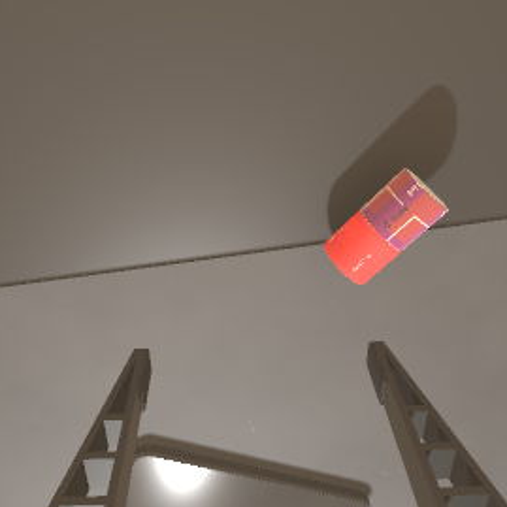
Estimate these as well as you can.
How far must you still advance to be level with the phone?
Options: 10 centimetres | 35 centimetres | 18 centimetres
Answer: 10 centimetres
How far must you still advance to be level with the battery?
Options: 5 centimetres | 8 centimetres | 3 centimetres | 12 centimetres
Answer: 8 centimetres
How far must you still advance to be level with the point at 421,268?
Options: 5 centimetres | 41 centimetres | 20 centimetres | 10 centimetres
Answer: 10 centimetres
